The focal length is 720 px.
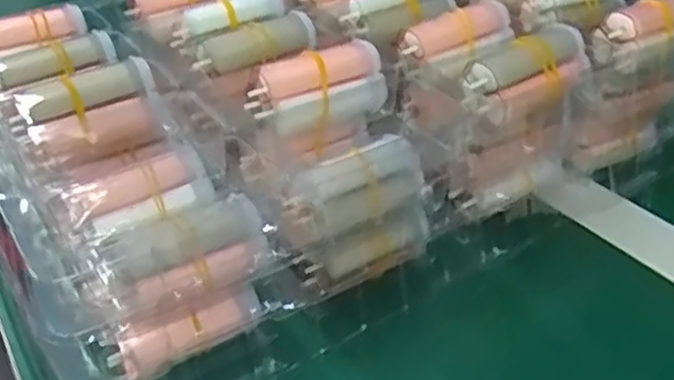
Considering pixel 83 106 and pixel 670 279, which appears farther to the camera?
pixel 670 279

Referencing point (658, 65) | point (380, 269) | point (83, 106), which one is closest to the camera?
point (83, 106)

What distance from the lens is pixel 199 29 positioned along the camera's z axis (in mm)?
396

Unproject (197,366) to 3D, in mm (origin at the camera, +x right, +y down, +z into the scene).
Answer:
(-63, 79, 321)

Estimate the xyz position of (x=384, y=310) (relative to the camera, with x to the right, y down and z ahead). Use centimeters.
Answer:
(2.3, 5.8, 34.6)

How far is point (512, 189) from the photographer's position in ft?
1.251

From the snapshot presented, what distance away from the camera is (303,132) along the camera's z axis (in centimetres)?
34.5

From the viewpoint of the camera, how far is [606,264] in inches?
15.73

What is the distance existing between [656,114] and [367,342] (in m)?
0.228

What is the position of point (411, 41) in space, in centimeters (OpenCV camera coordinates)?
(3.9, -7.8, 37.8)

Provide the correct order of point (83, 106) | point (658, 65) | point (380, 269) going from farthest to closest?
1. point (658, 65)
2. point (380, 269)
3. point (83, 106)

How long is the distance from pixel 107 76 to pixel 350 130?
0.123 metres

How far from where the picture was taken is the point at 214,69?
0.360 meters

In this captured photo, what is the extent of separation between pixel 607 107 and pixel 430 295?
0.512 ft

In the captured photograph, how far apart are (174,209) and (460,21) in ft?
0.598

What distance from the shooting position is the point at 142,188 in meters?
0.321

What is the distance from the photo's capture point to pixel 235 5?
0.401m

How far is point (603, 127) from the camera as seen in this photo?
0.417 metres

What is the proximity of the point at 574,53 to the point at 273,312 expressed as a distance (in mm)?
196

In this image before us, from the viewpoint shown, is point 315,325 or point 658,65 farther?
point 658,65

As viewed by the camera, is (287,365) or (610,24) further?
(610,24)

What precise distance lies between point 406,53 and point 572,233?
13.7 centimetres

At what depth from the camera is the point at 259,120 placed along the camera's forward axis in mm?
346
